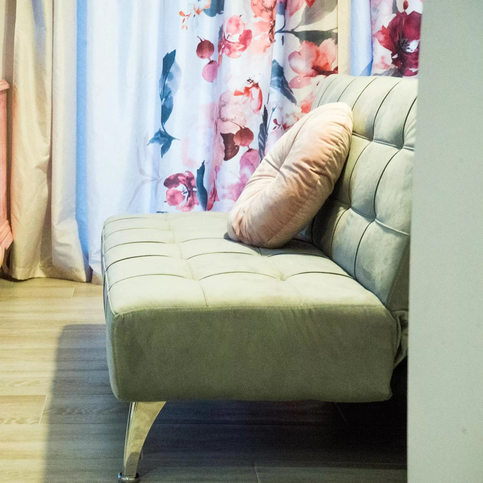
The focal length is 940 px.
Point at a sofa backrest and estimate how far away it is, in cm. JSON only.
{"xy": [372, 186], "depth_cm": 204.1}
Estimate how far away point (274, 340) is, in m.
1.840
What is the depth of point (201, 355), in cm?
183.0
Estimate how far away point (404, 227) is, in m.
1.871
